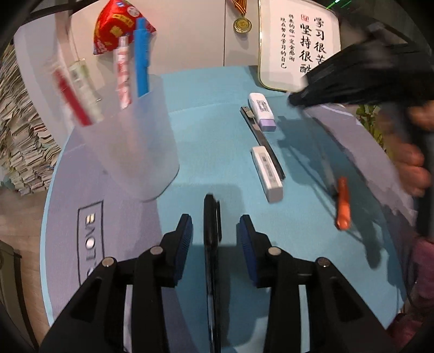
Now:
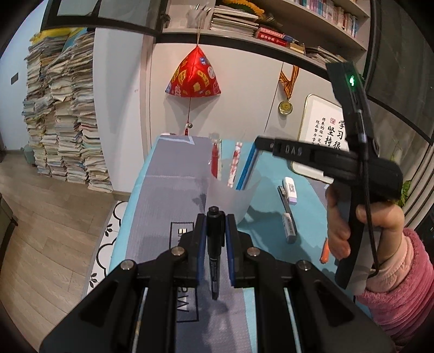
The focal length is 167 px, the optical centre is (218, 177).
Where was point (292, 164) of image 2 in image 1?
[260, 78]
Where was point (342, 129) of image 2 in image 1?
[322, 28]
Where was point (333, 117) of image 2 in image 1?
[304, 14]
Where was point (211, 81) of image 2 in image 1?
[135, 20]
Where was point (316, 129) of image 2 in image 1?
[283, 29]
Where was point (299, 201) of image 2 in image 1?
[279, 123]
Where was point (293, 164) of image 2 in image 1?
[262, 77]
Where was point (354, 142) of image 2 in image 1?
moved
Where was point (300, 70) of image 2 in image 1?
out of view
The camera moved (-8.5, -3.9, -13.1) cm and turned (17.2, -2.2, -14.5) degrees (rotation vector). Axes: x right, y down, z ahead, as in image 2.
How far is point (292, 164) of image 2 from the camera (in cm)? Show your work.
Match in image 1: (260, 78)
Lens distortion: too large to triangulate
Estimated depth ~ 43.8 cm
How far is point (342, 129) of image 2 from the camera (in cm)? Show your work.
Match in image 1: (322, 28)
Lens distortion: too large to triangulate
Estimated depth ~ 38.8 cm
